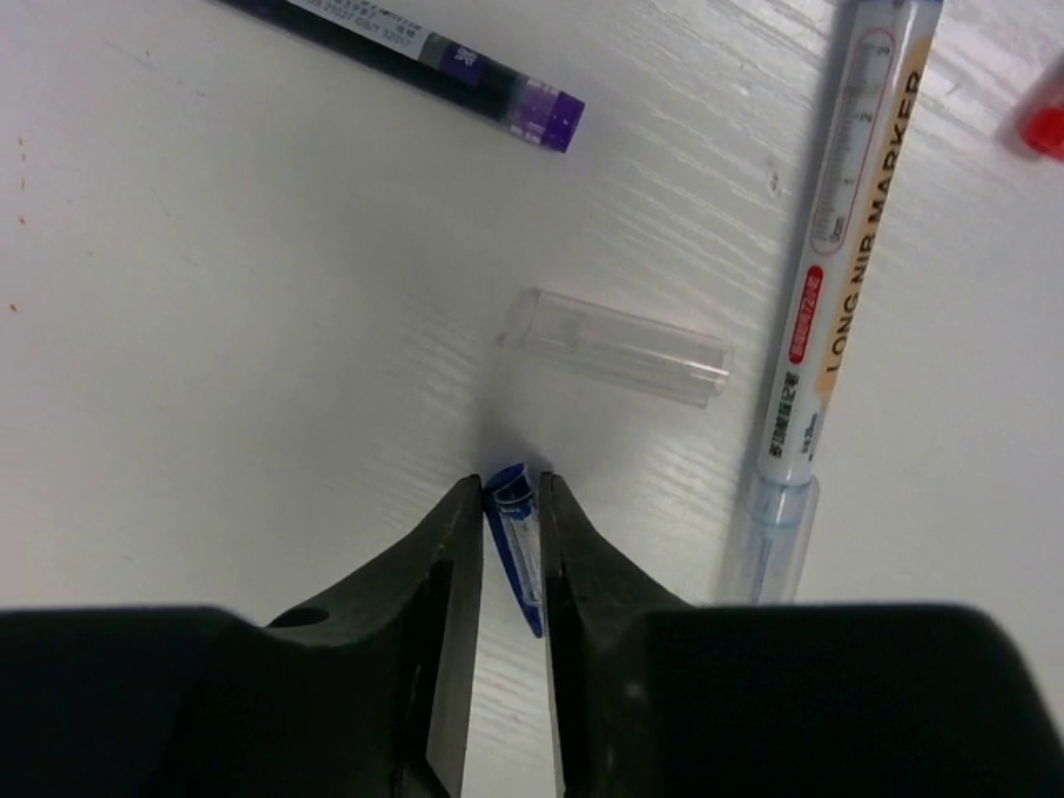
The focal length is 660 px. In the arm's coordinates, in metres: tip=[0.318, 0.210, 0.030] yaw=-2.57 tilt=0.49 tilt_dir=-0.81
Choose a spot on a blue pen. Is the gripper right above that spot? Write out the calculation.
Blue pen: at (511, 514)
Going straight down, the gripper lands at: (512, 488)
Gap right in the picture ≈ 0.000 m
Gap up in the picture ≈ -0.006 m
Picture right, in the arm's axes = (cos(yaw), sin(yaw)) = (cos(-2.57), sin(-2.57)) = (-0.841, -0.541)
Picture up, in the arm's axes = (-sin(yaw), cos(yaw)) = (0.541, -0.841)
Move = gap right × picture right + gap up × picture up = 0.000 × (-0.841, -0.541) + (-0.006) × (0.541, -0.841) = (-0.003, 0.005) m
Target = tip + move = (0.318, 0.210) + (-0.003, 0.005) = (0.315, 0.215) m
Length of the move = √((-0.003)² + 0.005²) = 0.006 m
Lined up (within 0.02 m)? 0.006 < 0.02, so yes
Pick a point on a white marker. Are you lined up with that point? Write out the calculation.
White marker: at (891, 29)
Going straight down, the gripper lands at: (512, 488)
Gap right in the picture ≈ 0.064 m
Gap up in the picture ≈ 0.090 m
Picture right, in the arm's axes = (cos(yaw), sin(yaw)) = (cos(-2.57), sin(-2.57)) = (-0.841, -0.541)
Picture up, in the arm's axes = (-sin(yaw), cos(yaw)) = (0.541, -0.841)
Move = gap right × picture right + gap up × picture up = 0.064 × (-0.841, -0.541) + 0.090 × (0.541, -0.841) = (-0.005, -0.110) m
Target = tip + move = (0.318, 0.210) + (-0.005, -0.110) = (0.313, 0.100) m
Length of the move = √((-0.005)² + (-0.110)²) = 0.110 m
Lined up (within 0.02 m)? 0.110 ≥ 0.02, so no
